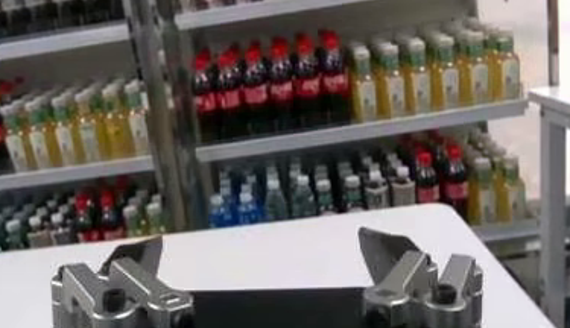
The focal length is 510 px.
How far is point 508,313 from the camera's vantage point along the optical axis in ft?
1.479

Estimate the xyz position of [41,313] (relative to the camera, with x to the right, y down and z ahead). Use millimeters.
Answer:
(-260, 160, 528)

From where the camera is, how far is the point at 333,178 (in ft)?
5.068

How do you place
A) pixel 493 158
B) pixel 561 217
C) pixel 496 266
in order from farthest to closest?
pixel 493 158 > pixel 561 217 > pixel 496 266

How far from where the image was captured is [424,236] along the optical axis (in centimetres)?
59.2

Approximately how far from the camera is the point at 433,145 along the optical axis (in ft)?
4.901

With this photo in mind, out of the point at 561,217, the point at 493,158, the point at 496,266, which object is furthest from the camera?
the point at 493,158

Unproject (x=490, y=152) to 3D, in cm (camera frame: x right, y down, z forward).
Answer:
(56.9, -3.4, 144.4)

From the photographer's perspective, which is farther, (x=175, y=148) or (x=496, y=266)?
(x=175, y=148)

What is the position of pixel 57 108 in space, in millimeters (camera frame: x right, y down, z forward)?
(-633, -154, 1349)

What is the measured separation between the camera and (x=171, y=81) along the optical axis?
4.114 feet

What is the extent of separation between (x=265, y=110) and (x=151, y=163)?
0.344 meters

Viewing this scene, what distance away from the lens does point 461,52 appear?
1328mm

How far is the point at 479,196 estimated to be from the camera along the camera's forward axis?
1389 mm

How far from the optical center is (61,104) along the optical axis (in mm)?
1351

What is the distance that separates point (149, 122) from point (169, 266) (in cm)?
73.3

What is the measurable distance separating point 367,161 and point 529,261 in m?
0.509

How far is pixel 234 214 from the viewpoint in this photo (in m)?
1.423

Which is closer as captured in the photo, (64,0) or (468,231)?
(468,231)

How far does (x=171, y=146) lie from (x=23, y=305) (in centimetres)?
75.7

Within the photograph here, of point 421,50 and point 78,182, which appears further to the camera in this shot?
point 78,182

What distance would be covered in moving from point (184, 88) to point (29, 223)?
62.0 cm

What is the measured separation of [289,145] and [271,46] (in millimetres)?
388
